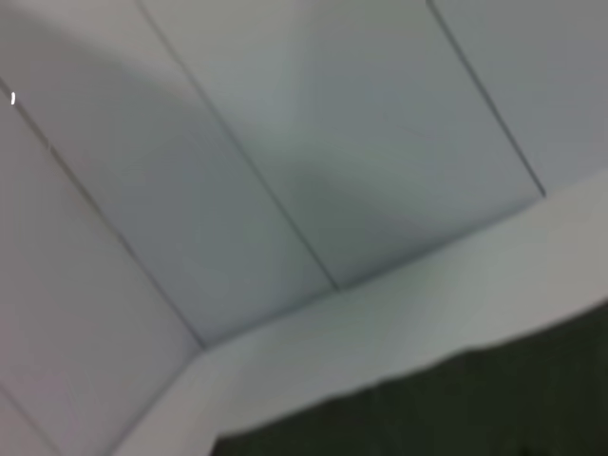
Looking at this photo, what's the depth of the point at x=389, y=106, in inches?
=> approx. 35 in
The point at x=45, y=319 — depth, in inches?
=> approx. 40 in
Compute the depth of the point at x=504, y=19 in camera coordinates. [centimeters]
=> approx. 78 cm
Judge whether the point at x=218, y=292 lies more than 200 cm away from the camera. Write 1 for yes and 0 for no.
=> 0
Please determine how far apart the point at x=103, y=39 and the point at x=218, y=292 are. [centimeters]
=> approx. 52 cm
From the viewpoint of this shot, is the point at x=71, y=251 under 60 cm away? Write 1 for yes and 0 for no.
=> 0
